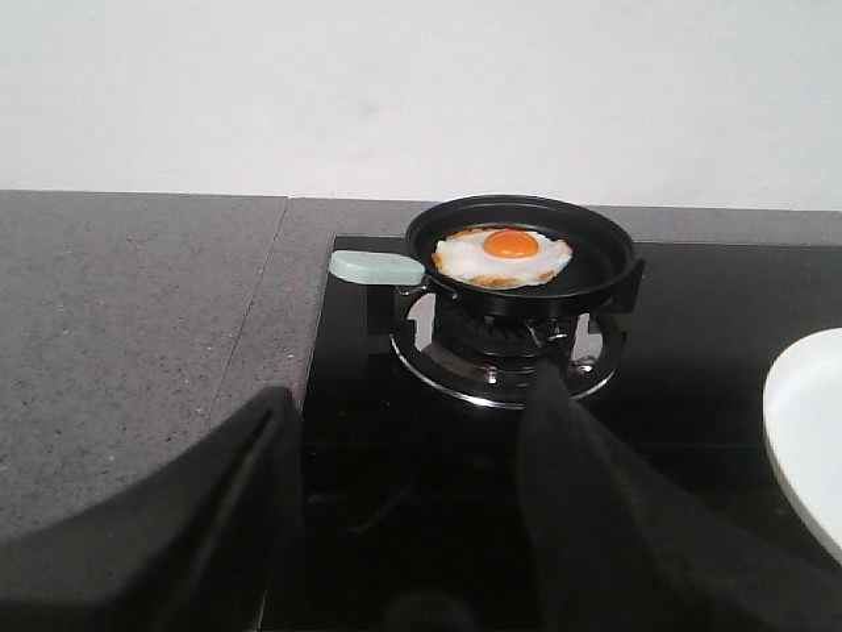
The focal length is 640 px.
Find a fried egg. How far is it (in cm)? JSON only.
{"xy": [503, 257], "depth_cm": 47.0}
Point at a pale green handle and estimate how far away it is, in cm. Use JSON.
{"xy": [375, 267], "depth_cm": 37.5}
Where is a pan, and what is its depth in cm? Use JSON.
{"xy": [605, 257], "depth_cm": 47.5}
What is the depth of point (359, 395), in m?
0.450
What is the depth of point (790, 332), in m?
0.526
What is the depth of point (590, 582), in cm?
8.8
